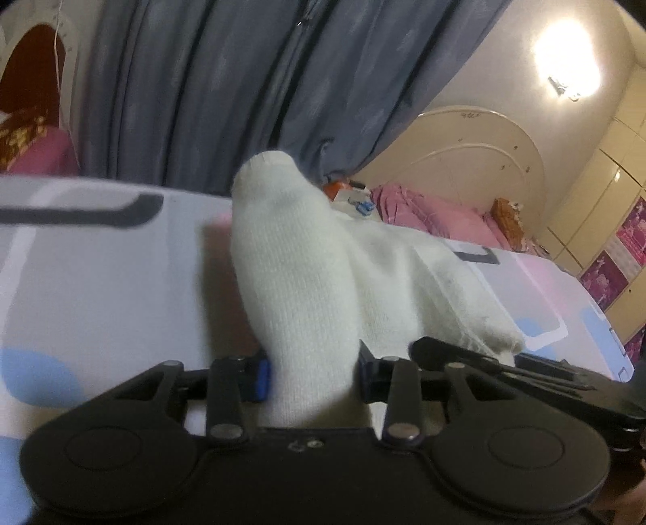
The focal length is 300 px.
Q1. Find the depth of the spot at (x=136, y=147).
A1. 88.3 centimetres

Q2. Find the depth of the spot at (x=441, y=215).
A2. 144.5 centimetres

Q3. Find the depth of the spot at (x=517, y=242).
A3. 167.4 centimetres

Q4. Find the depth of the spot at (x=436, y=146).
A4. 133.4 centimetres

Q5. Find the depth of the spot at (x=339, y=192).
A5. 123.1 centimetres

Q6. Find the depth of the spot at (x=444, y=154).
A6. 137.5 centimetres

